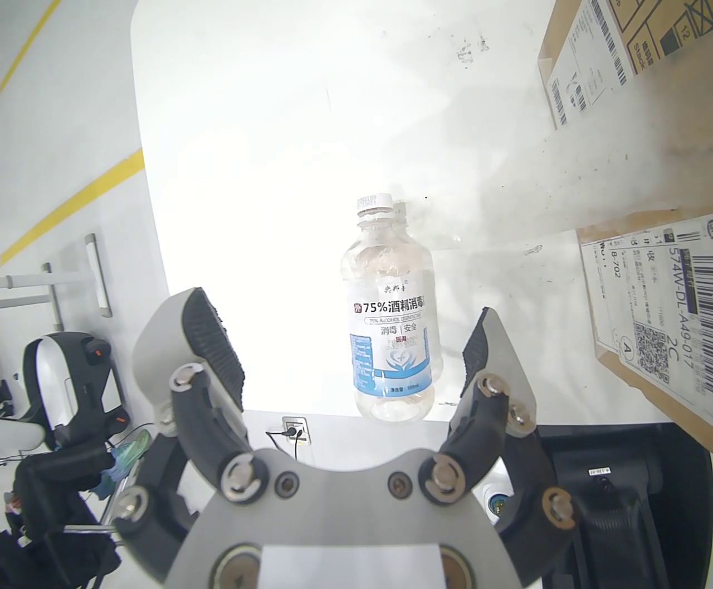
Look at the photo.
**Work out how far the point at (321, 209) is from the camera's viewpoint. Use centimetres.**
26.4

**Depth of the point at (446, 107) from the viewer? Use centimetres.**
21.1

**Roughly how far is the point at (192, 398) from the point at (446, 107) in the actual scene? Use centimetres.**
26.1

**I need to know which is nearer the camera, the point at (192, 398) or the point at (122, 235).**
point at (192, 398)

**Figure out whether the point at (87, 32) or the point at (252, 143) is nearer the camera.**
point at (252, 143)

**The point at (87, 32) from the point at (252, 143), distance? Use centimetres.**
205.9

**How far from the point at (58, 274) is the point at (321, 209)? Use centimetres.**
222.7

